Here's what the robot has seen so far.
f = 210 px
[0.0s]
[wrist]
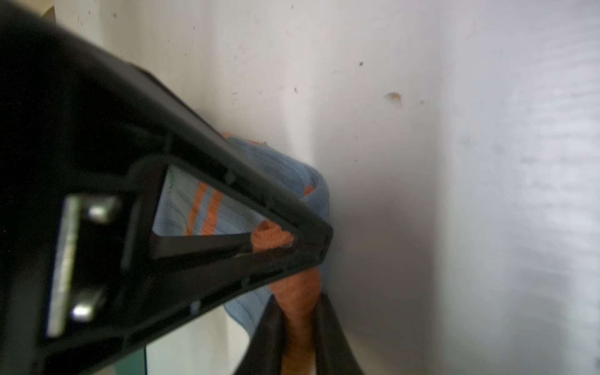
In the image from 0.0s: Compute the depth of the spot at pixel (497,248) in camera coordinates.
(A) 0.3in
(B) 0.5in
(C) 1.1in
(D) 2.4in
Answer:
(D) 2.4in
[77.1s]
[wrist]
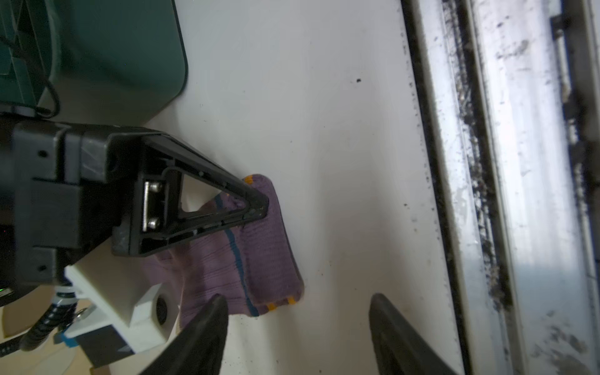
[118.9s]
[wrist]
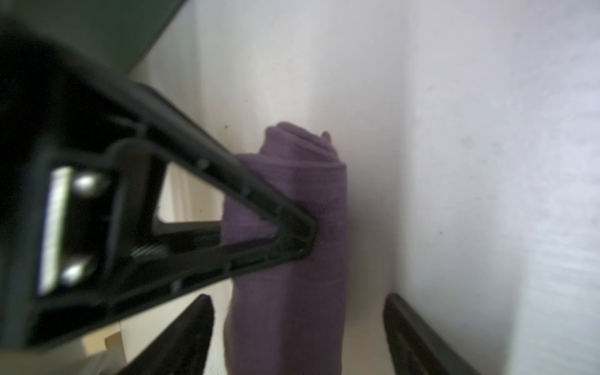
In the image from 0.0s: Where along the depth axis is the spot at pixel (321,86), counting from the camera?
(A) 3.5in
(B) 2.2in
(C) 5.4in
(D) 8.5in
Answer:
(A) 3.5in
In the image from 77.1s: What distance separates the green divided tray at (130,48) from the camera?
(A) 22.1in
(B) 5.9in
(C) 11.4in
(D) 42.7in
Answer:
(B) 5.9in
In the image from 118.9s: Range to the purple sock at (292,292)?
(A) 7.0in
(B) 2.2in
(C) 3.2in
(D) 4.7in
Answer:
(C) 3.2in
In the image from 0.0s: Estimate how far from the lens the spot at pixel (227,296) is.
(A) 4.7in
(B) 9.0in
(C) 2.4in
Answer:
(C) 2.4in
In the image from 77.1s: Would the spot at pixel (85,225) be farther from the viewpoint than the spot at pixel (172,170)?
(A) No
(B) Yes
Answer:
(A) No
